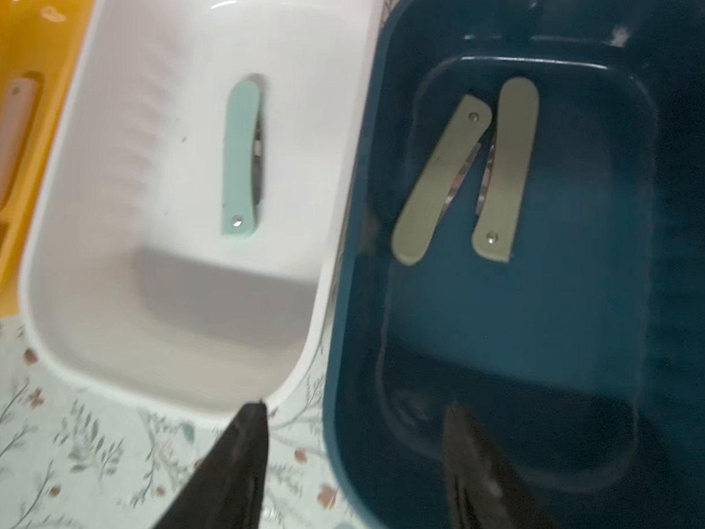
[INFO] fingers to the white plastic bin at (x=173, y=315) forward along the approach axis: 132 mm
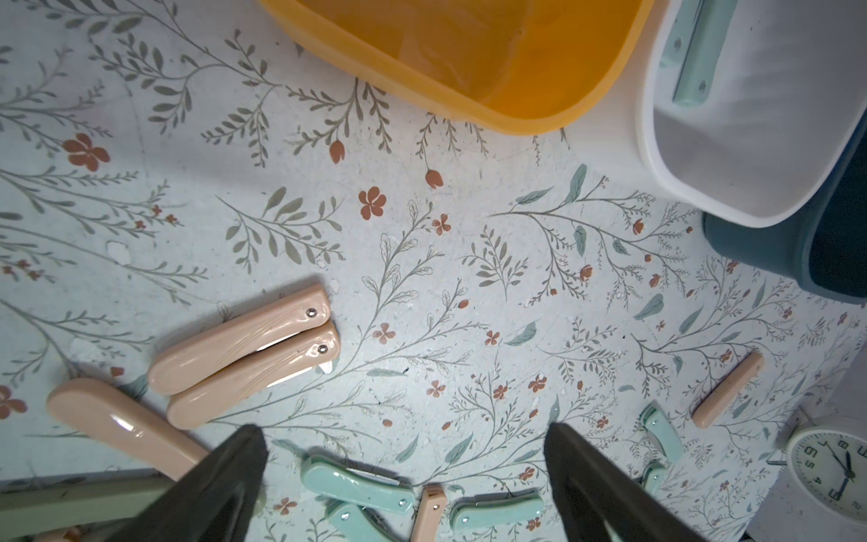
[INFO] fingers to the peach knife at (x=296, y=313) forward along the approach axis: 82 mm
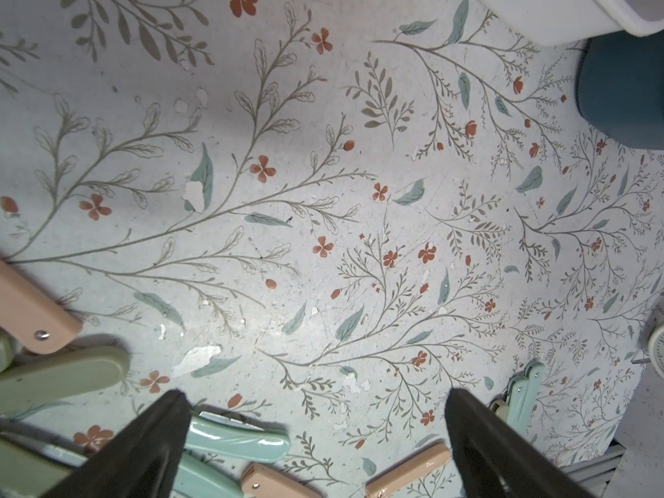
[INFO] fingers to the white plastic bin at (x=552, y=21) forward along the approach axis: 153 mm
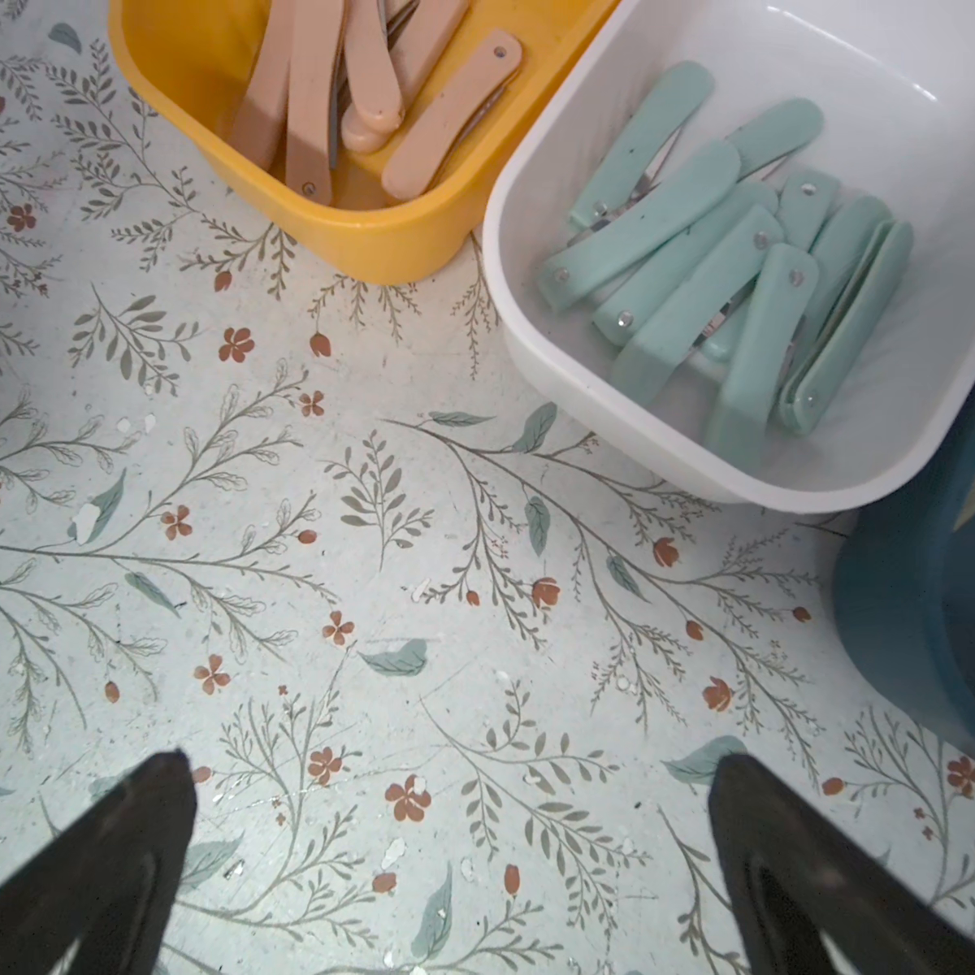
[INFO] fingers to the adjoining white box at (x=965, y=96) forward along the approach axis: 236 mm
